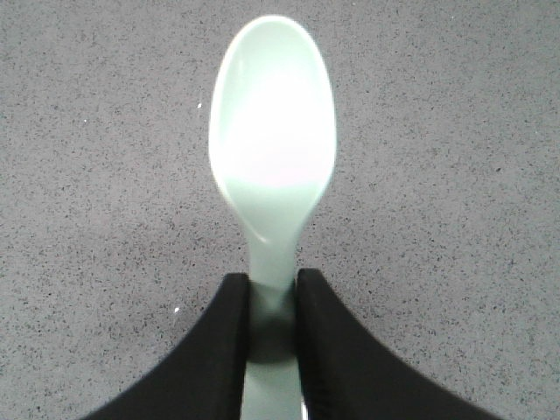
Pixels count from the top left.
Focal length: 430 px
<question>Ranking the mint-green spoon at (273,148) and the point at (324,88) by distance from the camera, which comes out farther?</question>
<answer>mint-green spoon at (273,148)</answer>
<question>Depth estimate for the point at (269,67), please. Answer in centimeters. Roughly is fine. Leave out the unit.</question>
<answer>16</answer>
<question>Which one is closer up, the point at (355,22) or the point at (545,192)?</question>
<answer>point at (545,192)</answer>
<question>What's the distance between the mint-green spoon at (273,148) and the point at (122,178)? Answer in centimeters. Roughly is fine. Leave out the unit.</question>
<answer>29</answer>
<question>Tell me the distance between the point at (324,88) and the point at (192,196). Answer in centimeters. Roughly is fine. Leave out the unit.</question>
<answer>30</answer>
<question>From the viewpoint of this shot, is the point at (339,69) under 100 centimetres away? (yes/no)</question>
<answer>Yes</answer>
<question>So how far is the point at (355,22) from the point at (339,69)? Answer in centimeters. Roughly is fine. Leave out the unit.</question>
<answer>7</answer>
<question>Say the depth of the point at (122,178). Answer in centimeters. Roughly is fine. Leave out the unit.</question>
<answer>41</answer>
